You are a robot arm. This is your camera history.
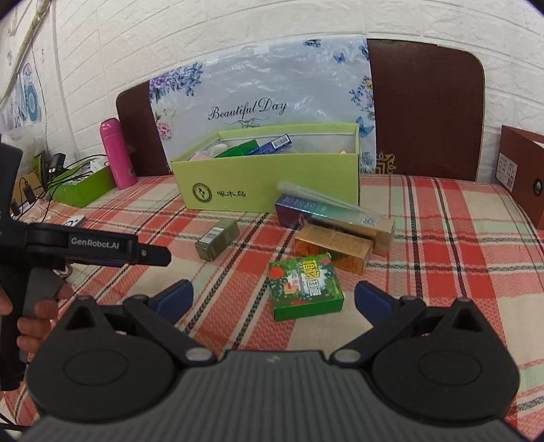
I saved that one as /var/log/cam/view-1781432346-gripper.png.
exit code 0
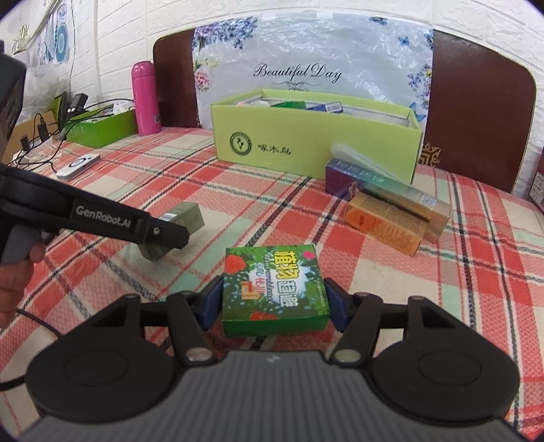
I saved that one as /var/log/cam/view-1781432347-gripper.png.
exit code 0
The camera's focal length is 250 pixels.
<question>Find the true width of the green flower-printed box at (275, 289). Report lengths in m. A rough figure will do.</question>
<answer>0.05 m</answer>
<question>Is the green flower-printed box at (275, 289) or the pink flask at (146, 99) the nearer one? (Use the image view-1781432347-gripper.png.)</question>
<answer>the green flower-printed box</answer>
